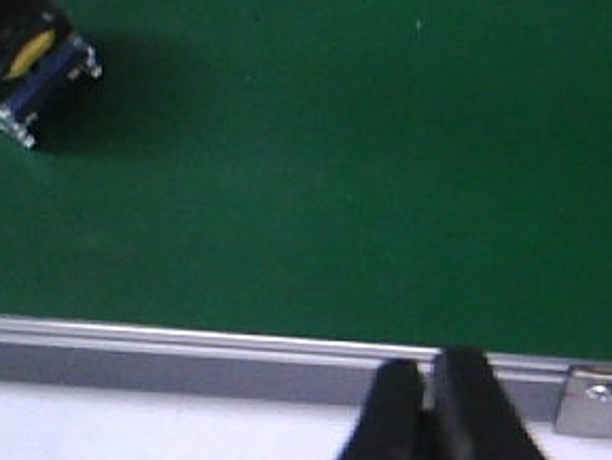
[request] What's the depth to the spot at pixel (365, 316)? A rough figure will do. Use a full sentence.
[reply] Looking through the camera, the spot at pixel (365, 316) is about 10 inches away.
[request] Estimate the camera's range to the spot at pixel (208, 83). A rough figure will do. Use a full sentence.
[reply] The spot at pixel (208, 83) lies at roughly 11 inches from the camera.
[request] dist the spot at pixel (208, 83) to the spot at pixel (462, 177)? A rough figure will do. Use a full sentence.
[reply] As the crow flies, the spot at pixel (208, 83) to the spot at pixel (462, 177) is 3 inches.
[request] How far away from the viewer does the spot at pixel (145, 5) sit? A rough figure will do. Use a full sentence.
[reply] The estimated depth of the spot at pixel (145, 5) from the camera is 12 inches.
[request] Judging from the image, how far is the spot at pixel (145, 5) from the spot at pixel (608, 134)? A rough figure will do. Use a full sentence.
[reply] As the crow flies, the spot at pixel (145, 5) to the spot at pixel (608, 134) is 5 inches.
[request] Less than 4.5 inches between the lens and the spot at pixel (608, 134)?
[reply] No.
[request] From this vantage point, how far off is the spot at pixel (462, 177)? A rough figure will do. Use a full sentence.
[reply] From the lens, the spot at pixel (462, 177) is about 11 inches away.
